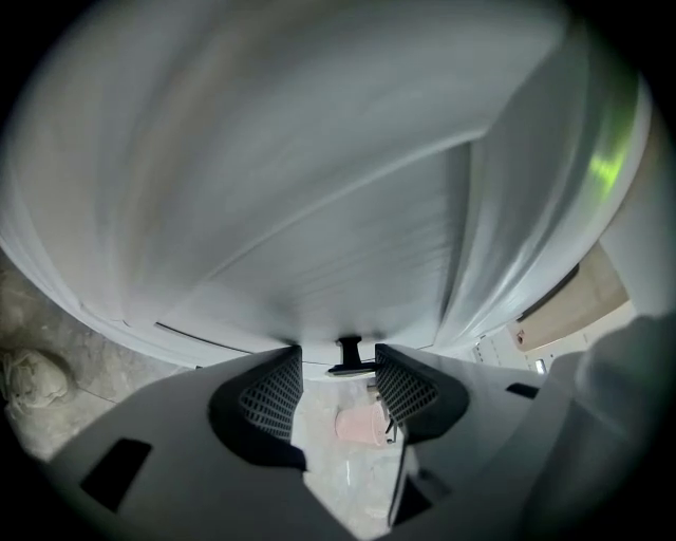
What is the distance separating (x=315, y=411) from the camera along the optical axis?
0.75m
